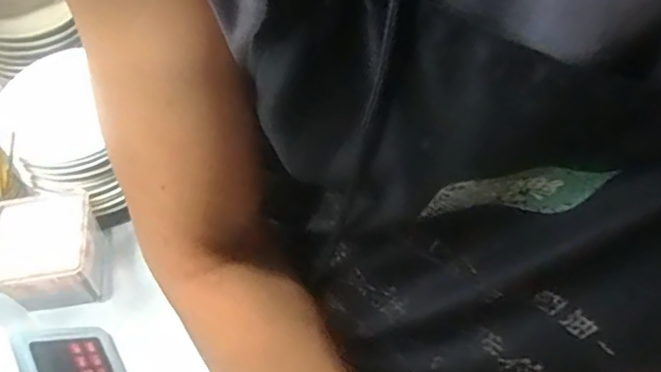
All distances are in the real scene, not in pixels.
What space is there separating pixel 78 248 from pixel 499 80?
57.8 cm

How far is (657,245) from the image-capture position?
0.288 metres

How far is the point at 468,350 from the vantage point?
393mm

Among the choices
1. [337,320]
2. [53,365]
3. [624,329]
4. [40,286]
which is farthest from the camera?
[40,286]

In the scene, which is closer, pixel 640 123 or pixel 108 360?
pixel 640 123

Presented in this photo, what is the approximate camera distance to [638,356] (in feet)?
1.090

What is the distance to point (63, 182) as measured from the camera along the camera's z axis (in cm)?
71.2

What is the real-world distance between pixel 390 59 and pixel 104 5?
121mm

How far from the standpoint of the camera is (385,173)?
0.941ft

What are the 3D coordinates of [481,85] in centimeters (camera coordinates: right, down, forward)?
(5.8, -3.9, 24.1)

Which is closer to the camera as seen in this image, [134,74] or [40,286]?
[134,74]

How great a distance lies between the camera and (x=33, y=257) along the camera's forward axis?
672 millimetres

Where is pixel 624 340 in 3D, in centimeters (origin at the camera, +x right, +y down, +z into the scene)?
(15.2, 8.0, 33.0)

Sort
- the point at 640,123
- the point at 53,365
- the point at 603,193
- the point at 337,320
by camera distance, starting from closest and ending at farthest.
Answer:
the point at 640,123
the point at 603,193
the point at 337,320
the point at 53,365

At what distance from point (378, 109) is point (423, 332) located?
187 mm

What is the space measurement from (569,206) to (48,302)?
24.90 inches

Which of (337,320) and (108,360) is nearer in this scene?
(337,320)

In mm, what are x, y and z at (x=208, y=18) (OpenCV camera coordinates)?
(-53, -73, 261)

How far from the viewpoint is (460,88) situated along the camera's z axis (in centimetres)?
24.5

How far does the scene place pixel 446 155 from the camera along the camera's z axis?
270 mm

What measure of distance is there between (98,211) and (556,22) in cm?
68.5

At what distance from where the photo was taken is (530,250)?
1.051 feet
